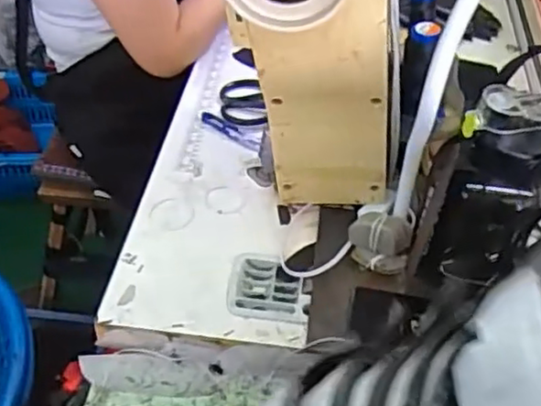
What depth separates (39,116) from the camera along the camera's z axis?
2.07 meters

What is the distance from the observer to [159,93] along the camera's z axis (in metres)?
1.05

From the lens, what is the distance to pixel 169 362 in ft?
2.24

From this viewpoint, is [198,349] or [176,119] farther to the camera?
[176,119]

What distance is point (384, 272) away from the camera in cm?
72.6

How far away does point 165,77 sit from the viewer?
101.8cm

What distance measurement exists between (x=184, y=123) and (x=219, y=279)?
11.53 inches

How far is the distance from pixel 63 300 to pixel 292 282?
0.91 metres

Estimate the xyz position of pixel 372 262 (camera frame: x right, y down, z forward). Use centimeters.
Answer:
(11.5, 6.7, 72.9)

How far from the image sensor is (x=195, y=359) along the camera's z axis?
683 millimetres

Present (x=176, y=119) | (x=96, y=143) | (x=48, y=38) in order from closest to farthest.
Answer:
1. (x=176, y=119)
2. (x=48, y=38)
3. (x=96, y=143)

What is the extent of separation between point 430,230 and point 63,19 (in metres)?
0.67

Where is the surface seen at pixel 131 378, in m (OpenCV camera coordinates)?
(-0.141, 0.178, 0.676)

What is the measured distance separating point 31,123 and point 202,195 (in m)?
1.41

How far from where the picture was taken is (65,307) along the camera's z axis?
58.68 inches

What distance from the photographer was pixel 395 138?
0.74 meters

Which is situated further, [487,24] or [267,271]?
[487,24]

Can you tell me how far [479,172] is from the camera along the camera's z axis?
2.053 ft

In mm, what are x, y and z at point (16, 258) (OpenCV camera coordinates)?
(-724, 158, 1899)

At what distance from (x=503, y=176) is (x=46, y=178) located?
3.009 feet

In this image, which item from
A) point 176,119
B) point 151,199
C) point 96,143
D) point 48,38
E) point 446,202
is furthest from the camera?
point 96,143

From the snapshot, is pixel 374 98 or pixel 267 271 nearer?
pixel 374 98

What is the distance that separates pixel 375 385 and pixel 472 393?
3.29 inches
